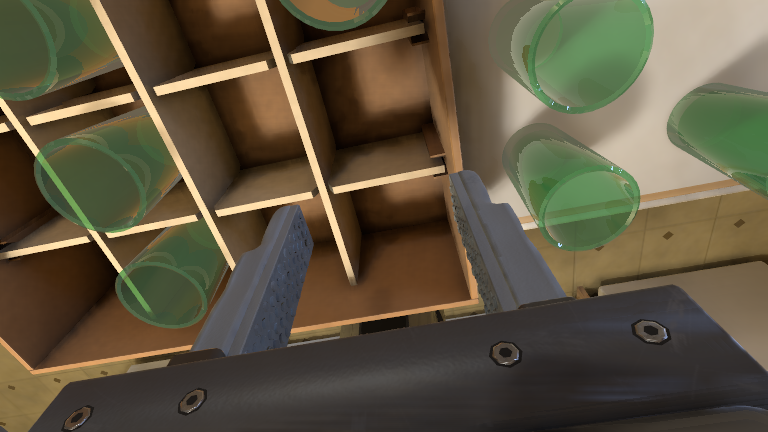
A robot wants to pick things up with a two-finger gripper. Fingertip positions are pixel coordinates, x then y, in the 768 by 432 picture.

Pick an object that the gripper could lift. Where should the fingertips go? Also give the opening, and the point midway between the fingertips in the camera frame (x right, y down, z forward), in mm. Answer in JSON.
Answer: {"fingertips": [[515, 226], [619, 140]], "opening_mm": 72, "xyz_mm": [103, -17, 218]}

